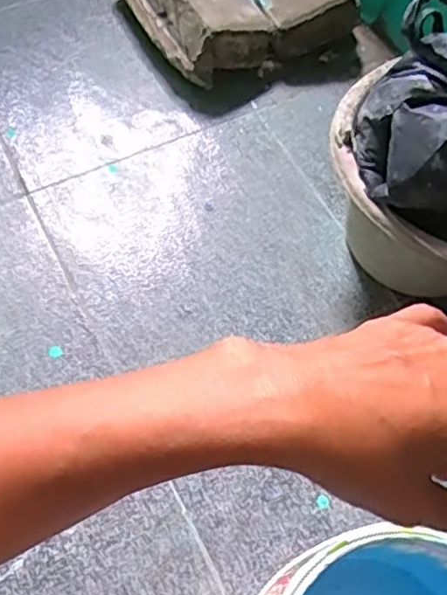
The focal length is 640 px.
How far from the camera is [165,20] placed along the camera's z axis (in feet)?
2.595

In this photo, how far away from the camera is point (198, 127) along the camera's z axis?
791 mm

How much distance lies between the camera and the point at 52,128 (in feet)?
2.499

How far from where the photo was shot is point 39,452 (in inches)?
8.26

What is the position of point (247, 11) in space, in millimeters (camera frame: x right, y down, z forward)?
(28, -350, 792)

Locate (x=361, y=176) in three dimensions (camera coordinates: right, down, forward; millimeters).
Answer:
(121, -107, 576)

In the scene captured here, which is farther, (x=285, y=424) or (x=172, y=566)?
(x=172, y=566)

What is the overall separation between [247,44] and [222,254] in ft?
0.919

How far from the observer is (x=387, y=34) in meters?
0.883

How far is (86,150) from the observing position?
751mm

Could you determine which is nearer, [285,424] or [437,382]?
[285,424]

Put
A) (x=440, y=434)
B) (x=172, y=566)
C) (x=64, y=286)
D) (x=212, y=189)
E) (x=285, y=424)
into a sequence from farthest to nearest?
1. (x=212, y=189)
2. (x=64, y=286)
3. (x=172, y=566)
4. (x=440, y=434)
5. (x=285, y=424)

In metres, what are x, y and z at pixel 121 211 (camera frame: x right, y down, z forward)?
(-0.117, -0.098, 0.717)

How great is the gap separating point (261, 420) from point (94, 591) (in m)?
0.401

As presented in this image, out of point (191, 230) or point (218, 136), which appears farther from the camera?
point (218, 136)

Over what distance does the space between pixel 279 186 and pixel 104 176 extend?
0.671 feet

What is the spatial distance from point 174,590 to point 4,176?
1.600 ft

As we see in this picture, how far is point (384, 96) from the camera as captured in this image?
1.839 feet

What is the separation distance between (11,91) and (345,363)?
2.251 ft

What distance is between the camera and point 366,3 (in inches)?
33.70

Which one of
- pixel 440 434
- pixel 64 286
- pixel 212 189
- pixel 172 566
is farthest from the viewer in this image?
pixel 212 189

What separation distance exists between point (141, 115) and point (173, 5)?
0.446 ft

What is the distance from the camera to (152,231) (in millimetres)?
707
